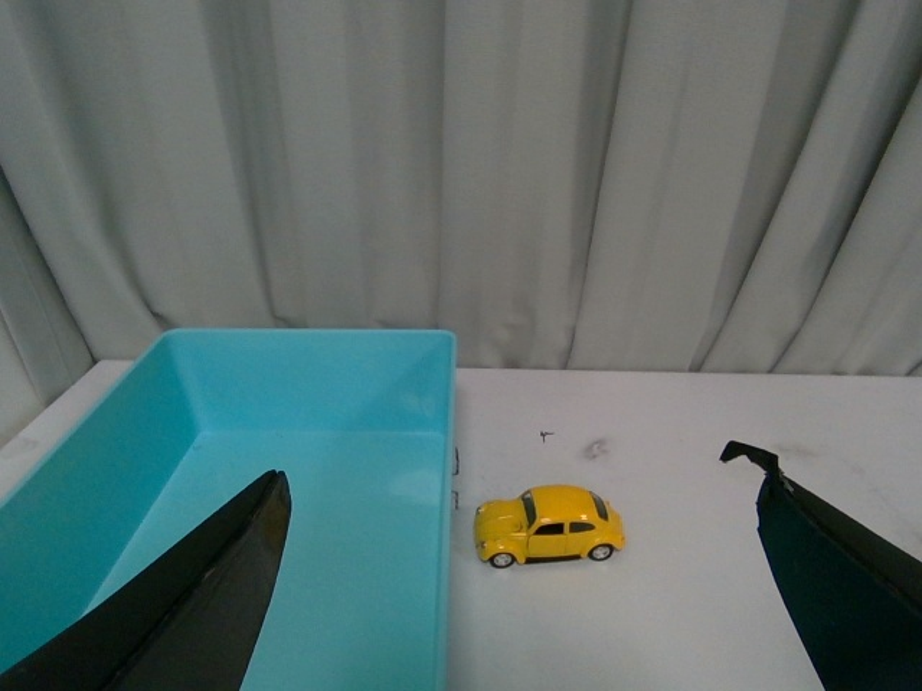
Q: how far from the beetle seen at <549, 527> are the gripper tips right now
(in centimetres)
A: about 30.0 centimetres
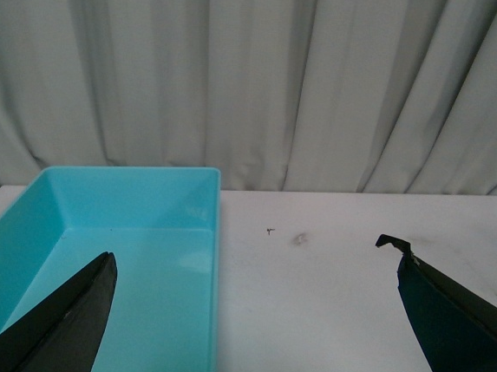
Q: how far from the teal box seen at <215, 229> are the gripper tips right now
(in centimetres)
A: about 29.3 centimetres
